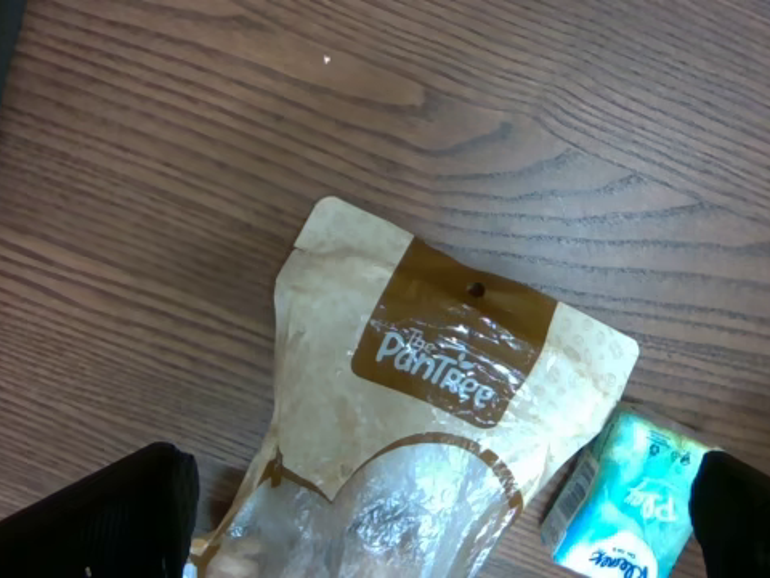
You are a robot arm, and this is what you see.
Operator: How far the fingers are from the packet at (449, 378) in cm? A rough figure will do. Leave out the unit.
Robot: 12
